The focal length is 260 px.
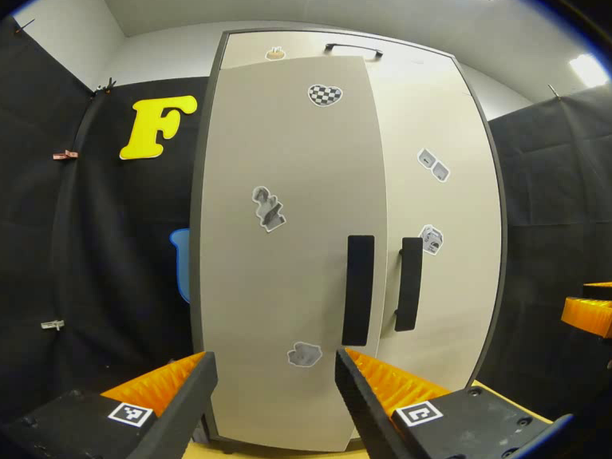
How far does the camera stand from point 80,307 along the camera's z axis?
0.557 metres

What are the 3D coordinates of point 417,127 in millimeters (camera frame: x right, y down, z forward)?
(184, -185, 354)

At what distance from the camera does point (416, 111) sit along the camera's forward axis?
0.358 meters

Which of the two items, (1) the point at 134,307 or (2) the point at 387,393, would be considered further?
(1) the point at 134,307

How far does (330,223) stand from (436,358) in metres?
0.299

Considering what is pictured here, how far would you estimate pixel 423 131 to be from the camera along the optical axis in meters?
0.354

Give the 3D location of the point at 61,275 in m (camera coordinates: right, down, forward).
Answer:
(-0.791, 0.170, 0.532)

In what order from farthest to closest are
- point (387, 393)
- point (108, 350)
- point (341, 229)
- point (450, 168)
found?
point (108, 350) → point (450, 168) → point (341, 229) → point (387, 393)

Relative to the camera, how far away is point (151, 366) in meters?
0.636

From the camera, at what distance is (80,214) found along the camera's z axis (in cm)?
60.8

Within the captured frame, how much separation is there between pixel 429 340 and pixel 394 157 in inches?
12.26

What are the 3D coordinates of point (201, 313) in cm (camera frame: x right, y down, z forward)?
(-13.8, 12.8, 30.4)

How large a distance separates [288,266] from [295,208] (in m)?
0.076

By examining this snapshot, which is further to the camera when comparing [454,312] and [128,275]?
[128,275]

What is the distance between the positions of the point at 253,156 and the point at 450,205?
11.59 inches

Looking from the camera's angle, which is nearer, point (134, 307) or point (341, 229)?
point (341, 229)

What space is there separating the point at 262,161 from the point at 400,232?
210mm

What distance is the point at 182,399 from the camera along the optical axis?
0.254 ft

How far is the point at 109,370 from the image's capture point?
553 mm

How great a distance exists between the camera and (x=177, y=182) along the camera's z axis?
0.774 m

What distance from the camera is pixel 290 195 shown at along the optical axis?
0.297 metres

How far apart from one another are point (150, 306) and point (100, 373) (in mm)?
391

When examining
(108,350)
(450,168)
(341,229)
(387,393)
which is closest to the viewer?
(387,393)
